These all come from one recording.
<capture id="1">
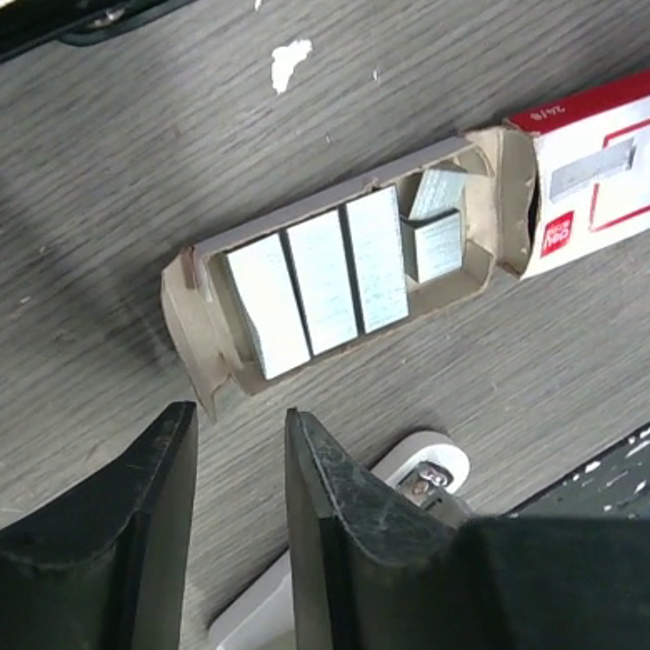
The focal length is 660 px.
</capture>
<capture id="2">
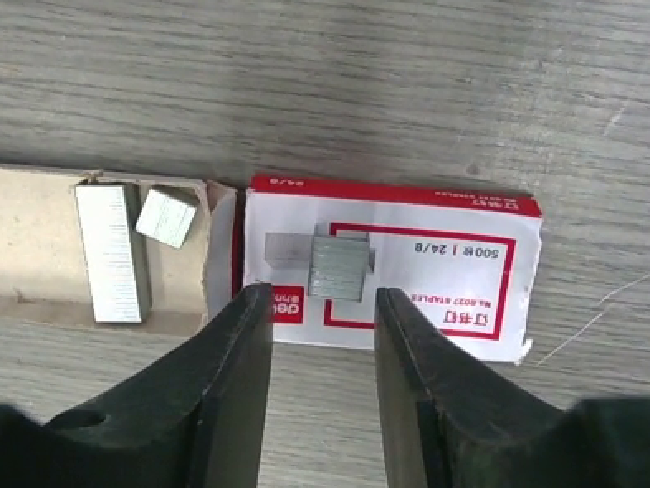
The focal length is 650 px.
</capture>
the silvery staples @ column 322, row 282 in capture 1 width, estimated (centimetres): 1.2
